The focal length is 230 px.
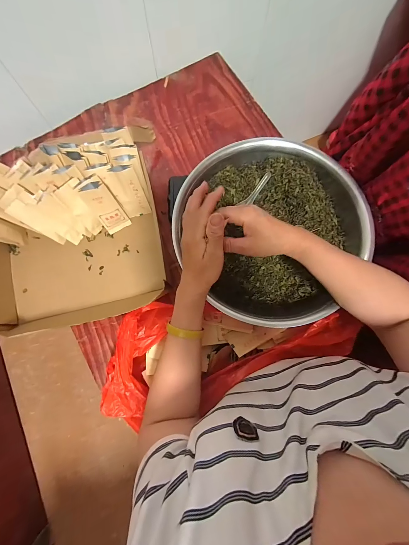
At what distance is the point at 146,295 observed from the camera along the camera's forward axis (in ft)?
1.659

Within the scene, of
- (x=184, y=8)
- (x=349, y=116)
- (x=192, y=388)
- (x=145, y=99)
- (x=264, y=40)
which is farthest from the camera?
(x=264, y=40)

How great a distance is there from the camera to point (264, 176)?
448 mm

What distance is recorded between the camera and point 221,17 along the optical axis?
0.864 meters

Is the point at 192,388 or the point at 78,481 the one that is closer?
the point at 192,388

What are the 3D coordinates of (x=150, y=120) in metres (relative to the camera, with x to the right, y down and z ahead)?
(-0.128, -0.360, 0.554)

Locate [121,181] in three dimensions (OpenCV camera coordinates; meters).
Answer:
(-0.153, -0.168, 0.432)

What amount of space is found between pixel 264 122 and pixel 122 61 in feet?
1.399

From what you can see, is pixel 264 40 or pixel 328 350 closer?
pixel 328 350

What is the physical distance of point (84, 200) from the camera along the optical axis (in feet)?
1.399

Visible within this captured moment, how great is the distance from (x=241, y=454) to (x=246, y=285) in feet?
0.909

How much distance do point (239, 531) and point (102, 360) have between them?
0.349 meters

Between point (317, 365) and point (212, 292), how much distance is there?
20.9cm

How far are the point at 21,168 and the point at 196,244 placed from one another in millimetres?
380

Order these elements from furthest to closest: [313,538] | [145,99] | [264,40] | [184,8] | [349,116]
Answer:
[264,40]
[184,8]
[145,99]
[349,116]
[313,538]

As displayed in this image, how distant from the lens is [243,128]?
0.544m

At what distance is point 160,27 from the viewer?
83.3cm

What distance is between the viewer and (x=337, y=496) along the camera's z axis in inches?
7.54

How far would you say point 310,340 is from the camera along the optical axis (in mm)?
387

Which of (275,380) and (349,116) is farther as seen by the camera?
(349,116)

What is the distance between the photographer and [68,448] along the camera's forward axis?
83.5 centimetres

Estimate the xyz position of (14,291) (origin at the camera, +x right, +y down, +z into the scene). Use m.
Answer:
(-0.381, 0.038, 0.467)

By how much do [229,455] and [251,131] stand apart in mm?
609
